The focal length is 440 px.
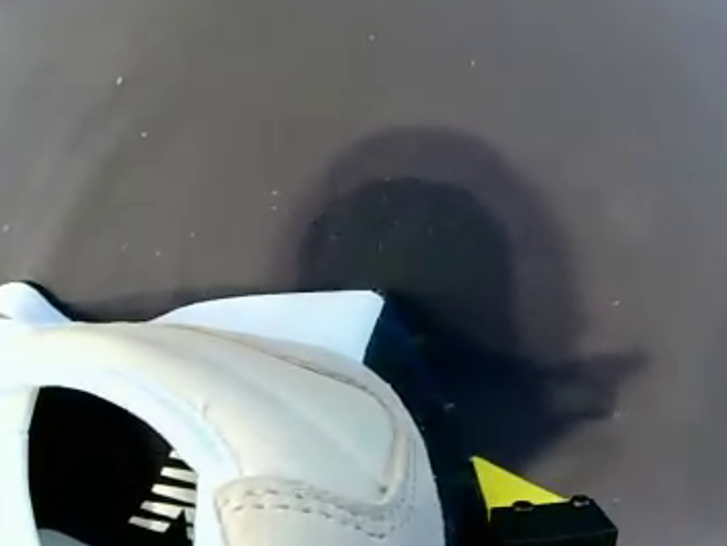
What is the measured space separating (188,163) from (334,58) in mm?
64

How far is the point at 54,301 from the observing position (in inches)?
5.90

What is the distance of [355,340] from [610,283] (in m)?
0.089

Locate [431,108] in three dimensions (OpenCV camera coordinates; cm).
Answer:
(2.2, -5.6, 13.8)

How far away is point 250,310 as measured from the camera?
0.122 metres

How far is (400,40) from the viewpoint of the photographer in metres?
0.140

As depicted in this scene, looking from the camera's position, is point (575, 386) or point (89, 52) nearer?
point (575, 386)

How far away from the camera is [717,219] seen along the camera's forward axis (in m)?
0.127

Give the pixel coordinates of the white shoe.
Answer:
(139,472)

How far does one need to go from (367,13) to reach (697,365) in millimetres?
182

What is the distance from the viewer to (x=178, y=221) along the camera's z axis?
14.5cm

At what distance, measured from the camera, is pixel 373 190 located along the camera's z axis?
0.139 m

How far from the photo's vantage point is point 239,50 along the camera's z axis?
14.5 centimetres

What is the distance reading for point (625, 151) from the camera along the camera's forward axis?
132 millimetres

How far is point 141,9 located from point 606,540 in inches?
9.59

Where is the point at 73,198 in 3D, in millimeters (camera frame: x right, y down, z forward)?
(-122, -32, 150)

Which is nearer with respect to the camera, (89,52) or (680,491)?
(680,491)
